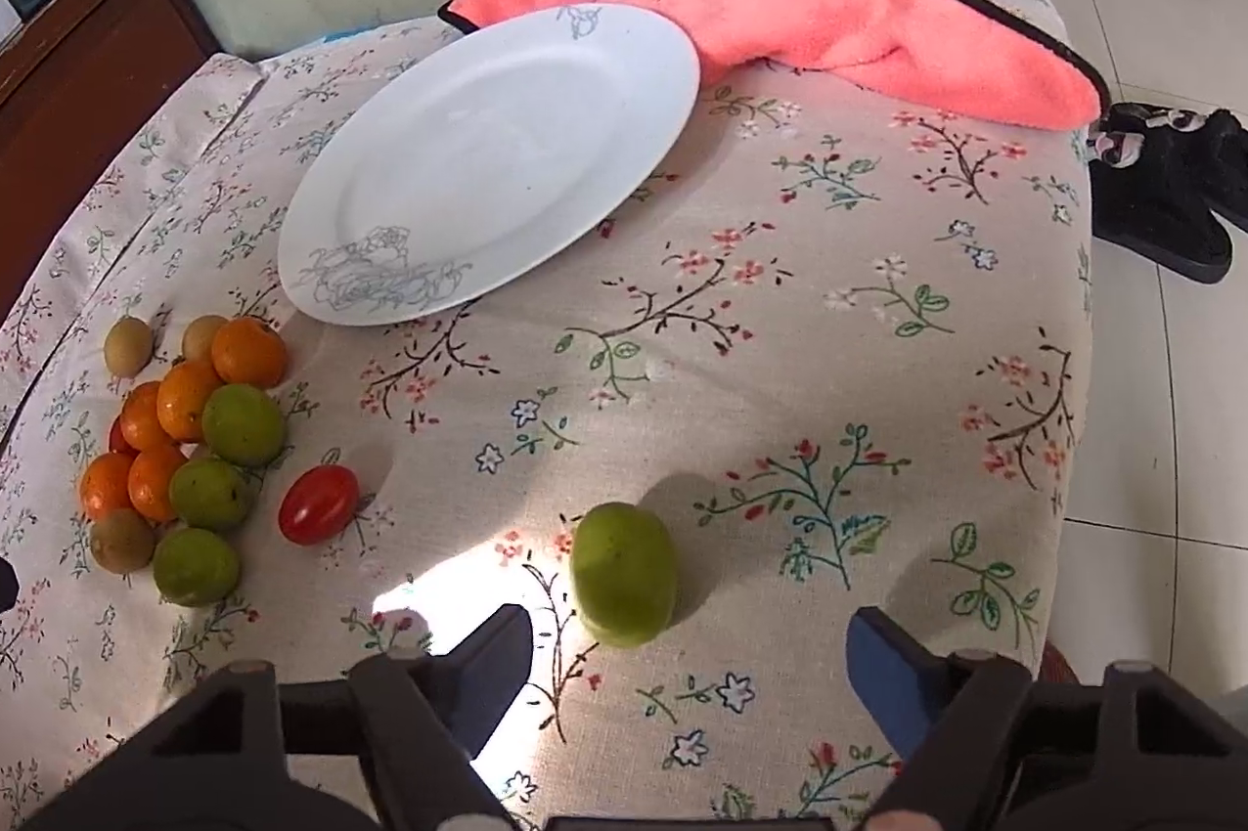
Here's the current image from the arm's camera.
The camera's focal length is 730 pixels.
### Suppose a toss meant for the red cherry tomato seen at [319, 502] hit the green fruit seen at [624, 551] instead. Did it go wide to the left or right of the target, as seen by the camera?
right

### If someone blew on the red cherry tomato seen at [319, 502] from the side facing away from the middle of the photo, which way would it drift in the image, left or right?
right

